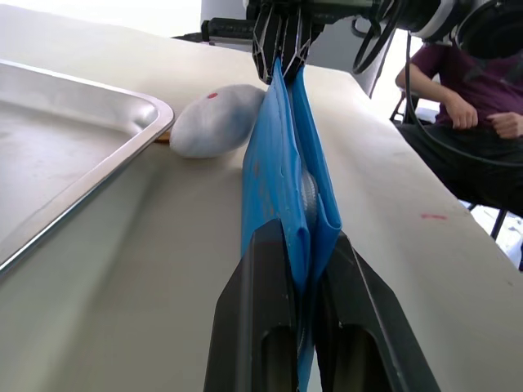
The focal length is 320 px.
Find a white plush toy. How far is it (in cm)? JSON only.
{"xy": [215, 126], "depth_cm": 21.3}
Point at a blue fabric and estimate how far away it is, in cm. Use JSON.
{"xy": [282, 122], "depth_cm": 10.8}
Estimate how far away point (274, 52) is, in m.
0.18
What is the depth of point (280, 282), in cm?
6.3
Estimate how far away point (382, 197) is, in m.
0.24
